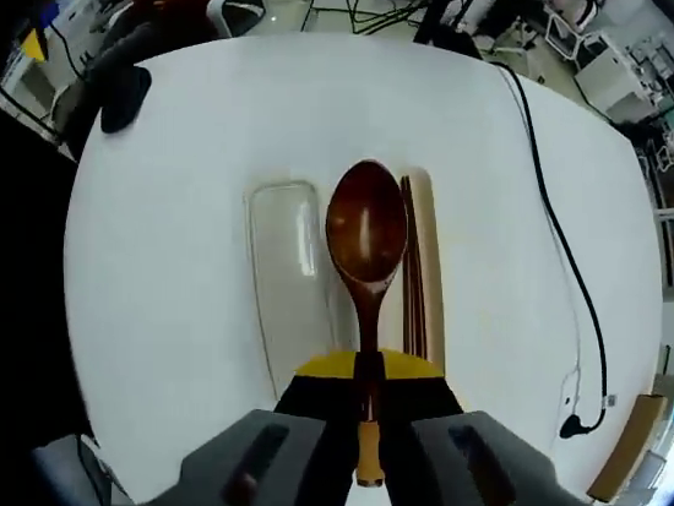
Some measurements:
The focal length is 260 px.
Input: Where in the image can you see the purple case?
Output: not found
